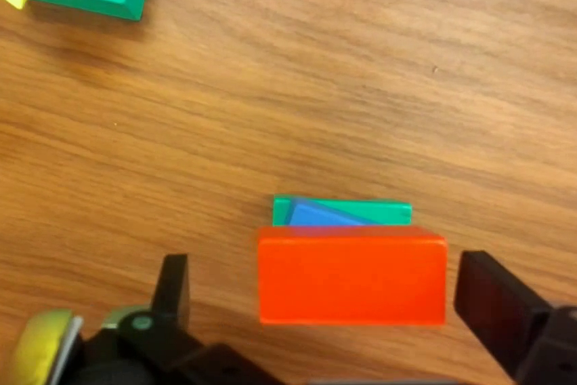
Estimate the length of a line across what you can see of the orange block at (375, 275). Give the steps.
Physical span ≈ 5.8 cm
Edges: (257, 275), (445, 275)
Apparent span = 445 − 257 = 188 px
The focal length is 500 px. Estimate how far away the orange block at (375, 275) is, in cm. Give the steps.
Distance from the camera = focal length × physical span ÷ apparent span = 500 × 5.8 ÷ 188 = 15.4 cm
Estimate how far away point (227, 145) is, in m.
0.250
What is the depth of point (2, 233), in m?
0.264
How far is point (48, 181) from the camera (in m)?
0.259
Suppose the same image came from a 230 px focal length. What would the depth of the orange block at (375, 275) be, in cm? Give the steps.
Distance from the camera = focal length × physical span ÷ apparent span = 230 × 5.8 ÷ 188 = 7.1 cm
